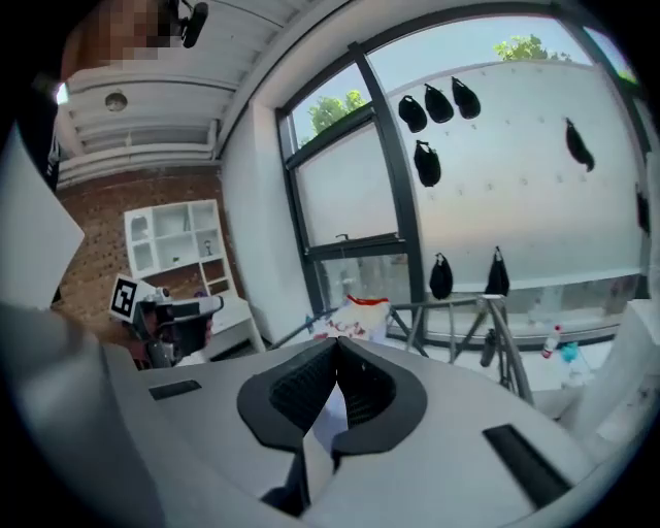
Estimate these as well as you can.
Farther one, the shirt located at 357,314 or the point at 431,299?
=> point at 431,299
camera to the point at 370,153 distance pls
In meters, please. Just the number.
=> 0.824
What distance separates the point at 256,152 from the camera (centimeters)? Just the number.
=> 102.4
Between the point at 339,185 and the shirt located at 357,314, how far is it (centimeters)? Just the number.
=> 85.5
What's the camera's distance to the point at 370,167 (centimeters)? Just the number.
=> 85.3
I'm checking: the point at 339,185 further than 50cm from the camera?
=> Yes.
